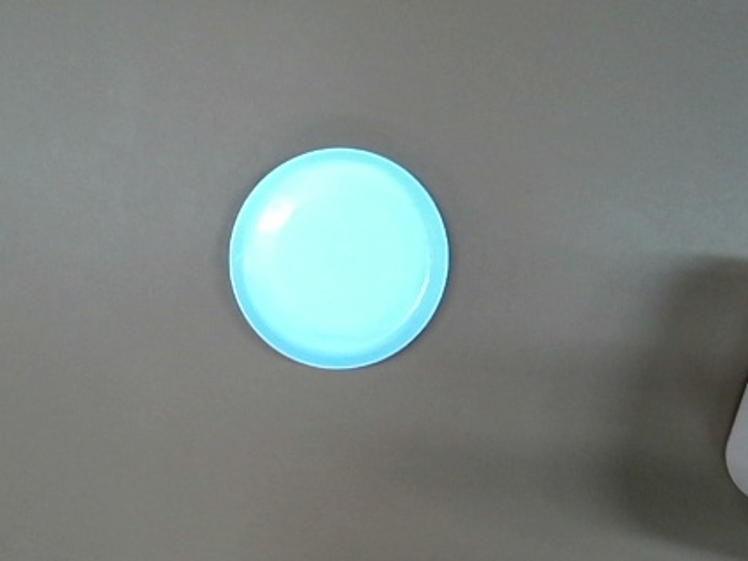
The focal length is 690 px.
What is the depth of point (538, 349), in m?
0.601
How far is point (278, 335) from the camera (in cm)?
60.1
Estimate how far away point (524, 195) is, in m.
0.585
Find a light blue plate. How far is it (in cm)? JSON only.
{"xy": [338, 243], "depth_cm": 59.0}
